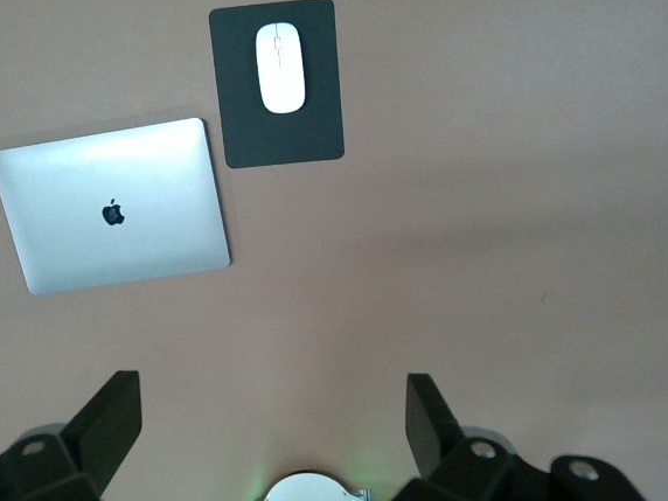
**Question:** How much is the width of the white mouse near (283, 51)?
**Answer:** approx. 0.059 metres

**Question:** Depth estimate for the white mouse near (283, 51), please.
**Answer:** approx. 0.579 metres

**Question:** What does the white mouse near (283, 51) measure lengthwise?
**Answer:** approx. 0.112 metres

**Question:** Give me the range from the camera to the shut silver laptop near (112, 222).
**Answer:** approx. 0.641 metres

